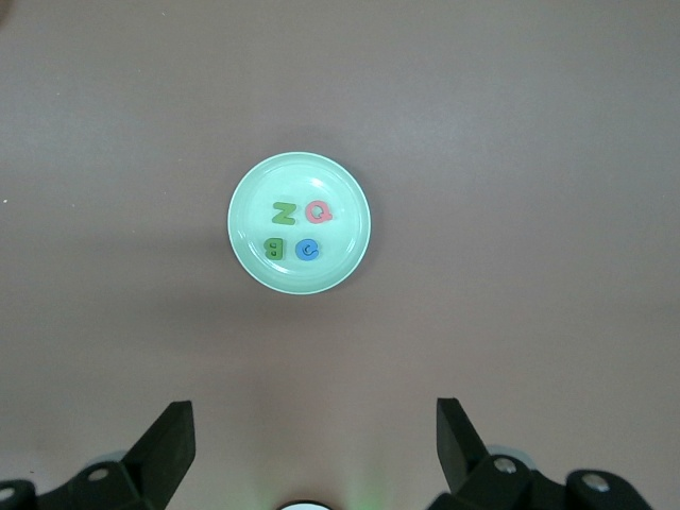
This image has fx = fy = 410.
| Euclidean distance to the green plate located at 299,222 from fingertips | 17.5 inches |
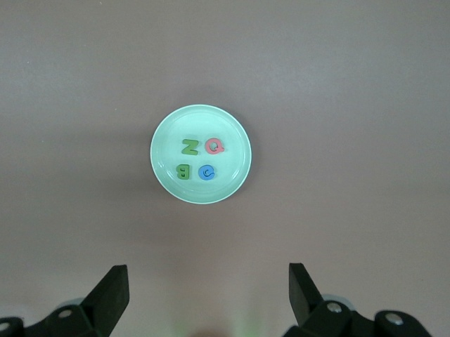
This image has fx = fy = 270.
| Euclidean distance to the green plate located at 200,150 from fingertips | 15.8 inches |
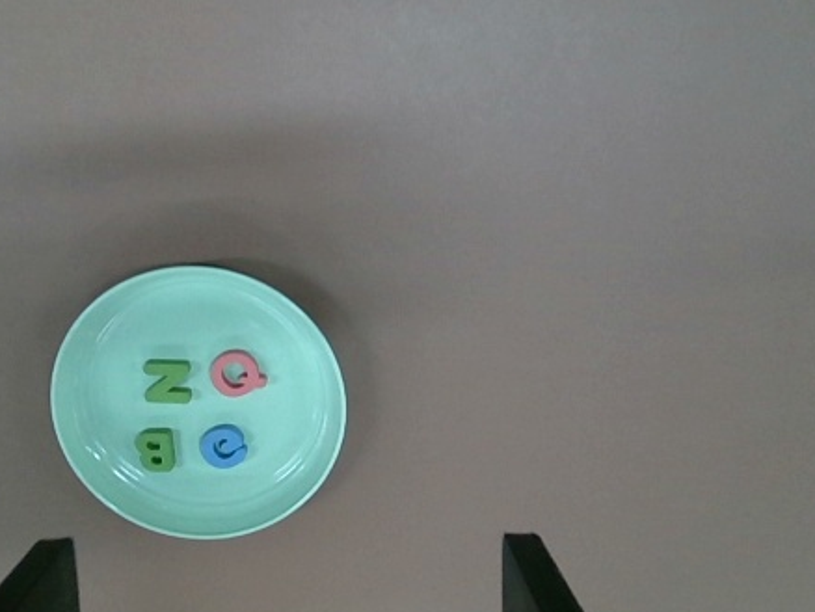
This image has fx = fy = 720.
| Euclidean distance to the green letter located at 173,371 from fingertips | 13.6 inches |
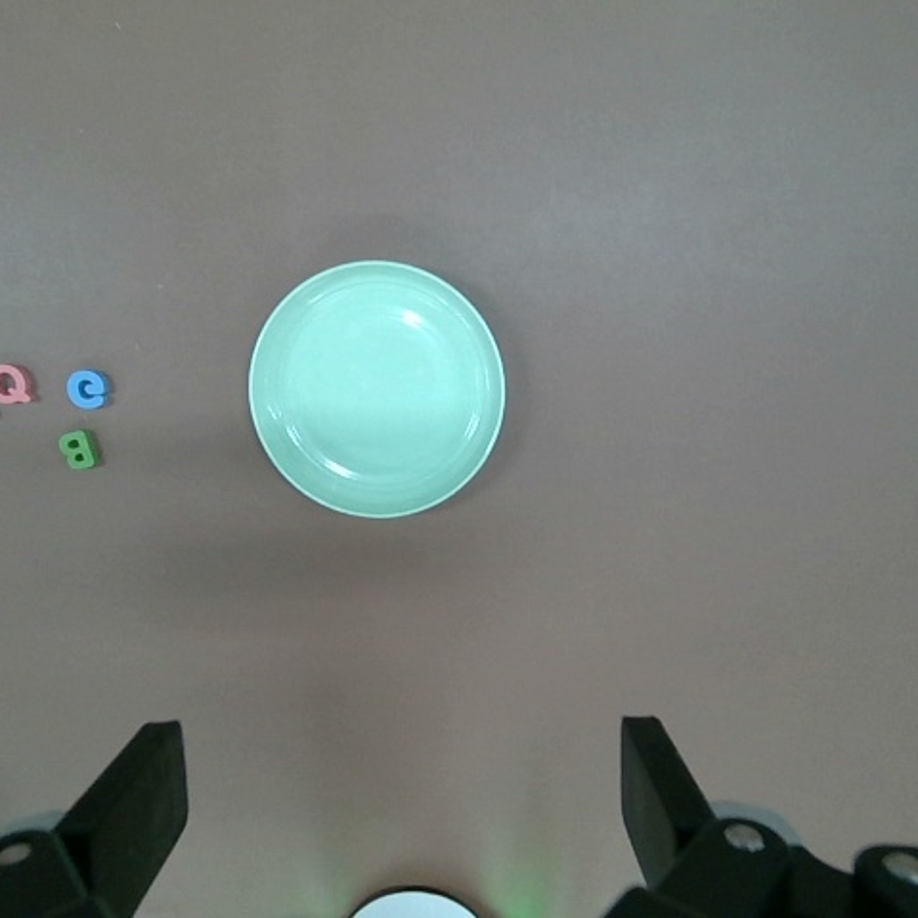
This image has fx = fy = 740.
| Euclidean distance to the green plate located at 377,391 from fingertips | 17.6 inches |
